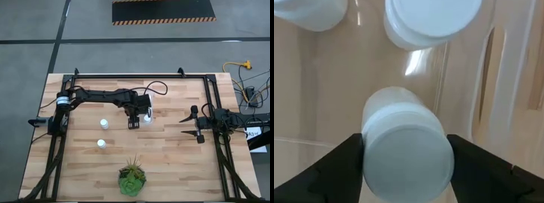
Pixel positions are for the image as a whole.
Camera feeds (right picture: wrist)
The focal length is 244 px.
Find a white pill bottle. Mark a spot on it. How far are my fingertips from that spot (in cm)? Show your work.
Where the fingertips would meet: pixel (405, 144), depth ≈ 11.0 cm
White pill bottle: pixel (406, 162), depth ≈ 9.1 cm
Ahead = object depth - fingertip depth = 9.1 - 11.0 = -1.9 cm
Right of the fingertips ≈ -0.1 cm
Down from the fingertips ≈ 0.4 cm
Straight-line distance = √(ahead² + right² + down²) = √((-1.9)² + (-0.1)² + 0.4²) = 1.9 cm
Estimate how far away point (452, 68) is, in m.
0.175
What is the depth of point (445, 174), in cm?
9.2
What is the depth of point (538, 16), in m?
0.169
